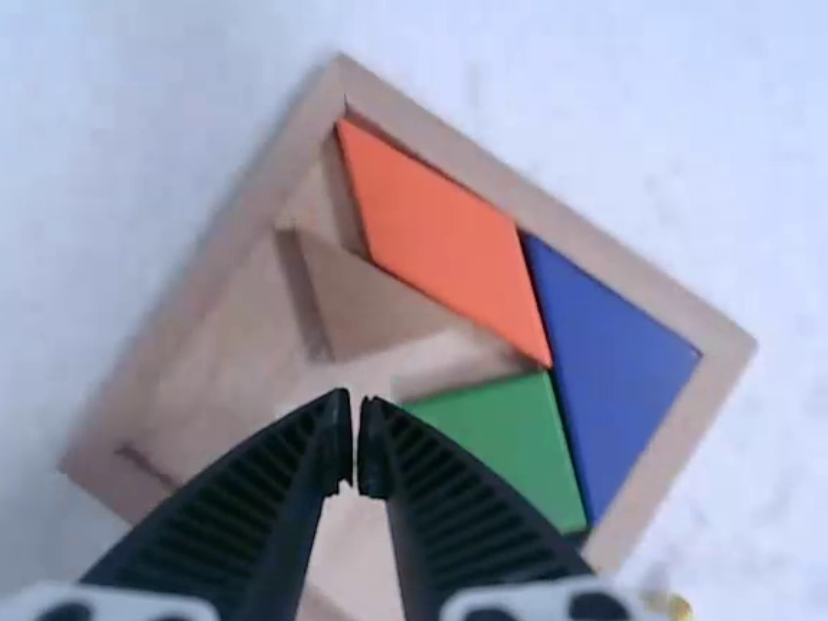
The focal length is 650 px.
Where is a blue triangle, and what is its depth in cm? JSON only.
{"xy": [621, 366], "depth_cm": 15.2}
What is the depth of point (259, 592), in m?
0.082
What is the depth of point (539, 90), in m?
0.162
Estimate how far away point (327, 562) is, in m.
0.157
